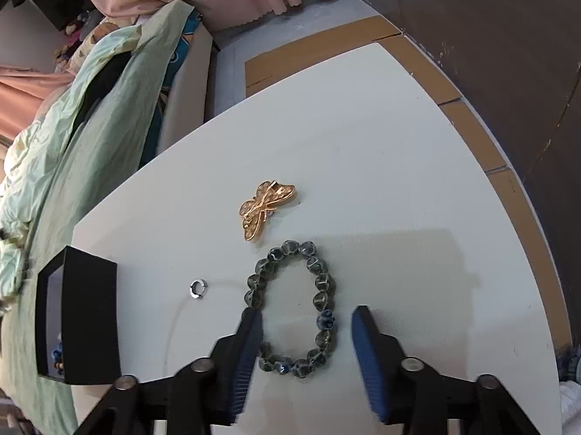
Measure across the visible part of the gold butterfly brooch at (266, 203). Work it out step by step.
Actual size: about 3.6 cm
Edge pixels: (243, 229), (283, 184)
Apparent size = sqrt((283 - 243)^2 + (229 - 184)^2) = 60 px
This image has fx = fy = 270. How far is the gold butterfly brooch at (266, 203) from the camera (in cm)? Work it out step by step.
Distance = focal length * actual size / apparent size = 270 * 3.6 / 60 = 16.2 cm
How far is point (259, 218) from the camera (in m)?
0.156
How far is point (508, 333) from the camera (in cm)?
9.0
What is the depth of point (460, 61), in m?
0.499
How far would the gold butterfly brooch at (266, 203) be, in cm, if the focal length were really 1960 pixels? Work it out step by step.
Distance = focal length * actual size / apparent size = 1960 * 3.6 / 60 = 117.6 cm
